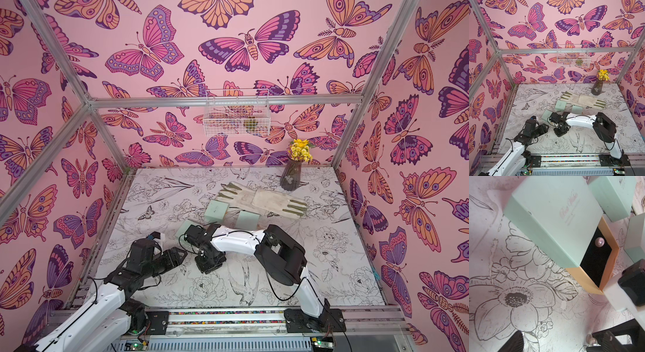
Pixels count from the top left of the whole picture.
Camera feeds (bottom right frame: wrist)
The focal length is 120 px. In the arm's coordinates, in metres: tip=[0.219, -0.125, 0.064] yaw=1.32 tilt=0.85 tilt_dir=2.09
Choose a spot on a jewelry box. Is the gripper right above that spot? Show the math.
Jewelry box: pixel (552, 212)
Going straight down, the gripper lands at: (532, 319)
Offset right in the picture ≈ 0.002 m
Offset up in the picture ≈ 0.107 m
Picture right, in the arm's axes = (cos(yaw), sin(yaw)) = (cos(1.32), sin(1.32)) = (0.248, 0.969)
Picture up, in the arm's axes = (-sin(yaw), cos(yaw)) = (-0.969, 0.248)
Move = offset right × picture right + offset up × picture up = 0.002 × (0.248, 0.969) + 0.107 × (-0.969, 0.248) = (-0.103, 0.028) m
Goal = tip + move = (0.219, -0.125) + (-0.103, 0.028) = (0.116, -0.097) m
Distance to move = √((-0.103)² + 0.028²) = 0.107 m
Lined up (within 0.02 m)? 0.107 ≥ 0.02, so no
